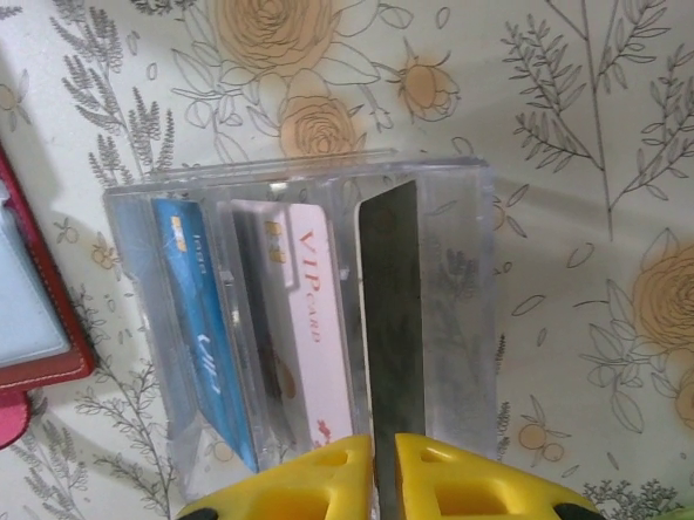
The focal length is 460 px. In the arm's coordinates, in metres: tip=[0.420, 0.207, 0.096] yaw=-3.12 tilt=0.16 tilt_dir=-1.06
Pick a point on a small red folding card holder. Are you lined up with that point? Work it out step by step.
Small red folding card holder: at (68, 365)
Going straight down, the gripper lands at: (397, 312)
Error right in the image ≈ -0.136 m
Error up in the image ≈ -0.024 m
Image right, in the arm's axes = (cos(yaw), sin(yaw)) = (cos(-3.12), sin(-3.12)) = (-1.000, -0.022)
Image up, in the arm's axes = (-sin(yaw), cos(yaw)) = (0.022, -1.000)
Move = error right · image right + error up · image up = -0.136 · (-1.000, -0.022) + (-0.024) · (0.022, -1.000) = (0.135, 0.027) m
Goal = tip + move = (0.420, 0.207) + (0.135, 0.027) = (0.555, 0.234) m
Length of the move = √(0.135² + 0.027²) = 0.138 m
Lined up (within 0.02 m)? 0.138 ≥ 0.02, so no
